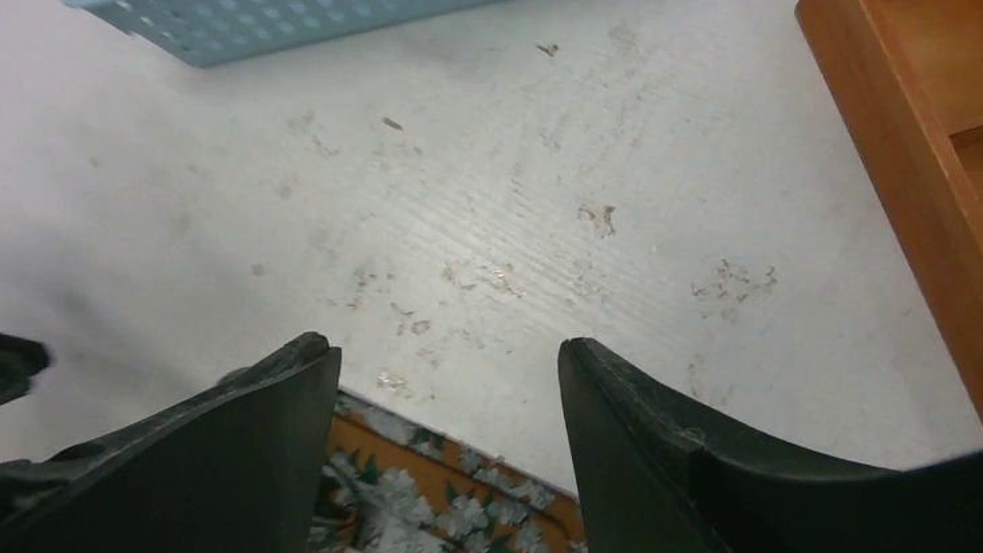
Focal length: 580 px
- fingertip distance (the fabric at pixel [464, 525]): 0.16 m
